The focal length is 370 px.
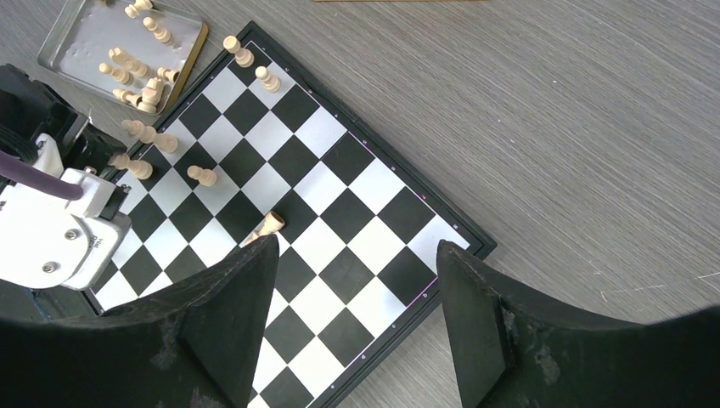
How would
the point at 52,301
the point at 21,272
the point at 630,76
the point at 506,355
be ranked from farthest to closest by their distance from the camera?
the point at 52,301, the point at 630,76, the point at 21,272, the point at 506,355

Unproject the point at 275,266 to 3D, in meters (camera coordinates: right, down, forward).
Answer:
(-0.036, 0.025, 0.151)

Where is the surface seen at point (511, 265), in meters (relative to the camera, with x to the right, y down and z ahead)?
(0.124, 0.050, 0.304)

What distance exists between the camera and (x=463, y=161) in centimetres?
32.4

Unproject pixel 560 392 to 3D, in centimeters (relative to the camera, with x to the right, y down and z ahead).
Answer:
(3.3, 3.1, 6.0)

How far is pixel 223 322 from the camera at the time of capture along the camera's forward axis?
0.094m

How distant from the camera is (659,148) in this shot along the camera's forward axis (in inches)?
11.59

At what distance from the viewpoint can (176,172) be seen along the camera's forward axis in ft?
1.170

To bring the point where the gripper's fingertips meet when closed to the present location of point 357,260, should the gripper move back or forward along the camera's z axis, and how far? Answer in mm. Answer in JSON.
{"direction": "forward", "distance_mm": 159}

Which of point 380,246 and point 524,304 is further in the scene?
point 380,246

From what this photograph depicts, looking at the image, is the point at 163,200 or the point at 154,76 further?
the point at 154,76

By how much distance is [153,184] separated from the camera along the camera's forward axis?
36.0cm

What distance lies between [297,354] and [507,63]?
314 mm

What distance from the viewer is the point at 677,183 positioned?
0.288m

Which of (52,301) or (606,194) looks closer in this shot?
(606,194)

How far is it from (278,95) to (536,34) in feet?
0.792

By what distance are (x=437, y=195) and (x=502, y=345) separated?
231mm

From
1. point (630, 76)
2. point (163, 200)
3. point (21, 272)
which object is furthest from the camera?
point (163, 200)

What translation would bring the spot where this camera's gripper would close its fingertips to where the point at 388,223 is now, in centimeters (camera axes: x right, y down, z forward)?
(2.5, -0.2, 15.8)

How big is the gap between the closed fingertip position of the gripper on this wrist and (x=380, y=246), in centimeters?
15.9

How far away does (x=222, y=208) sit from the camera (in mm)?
340

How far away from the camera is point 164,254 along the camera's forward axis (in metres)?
0.345

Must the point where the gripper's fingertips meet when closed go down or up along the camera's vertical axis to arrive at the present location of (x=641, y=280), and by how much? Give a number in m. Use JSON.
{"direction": "down", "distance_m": 0.042}

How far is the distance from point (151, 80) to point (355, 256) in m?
0.285

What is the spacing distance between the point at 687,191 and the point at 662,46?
0.407 ft

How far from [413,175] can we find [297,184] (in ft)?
0.339

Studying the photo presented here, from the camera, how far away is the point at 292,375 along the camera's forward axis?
0.306 meters
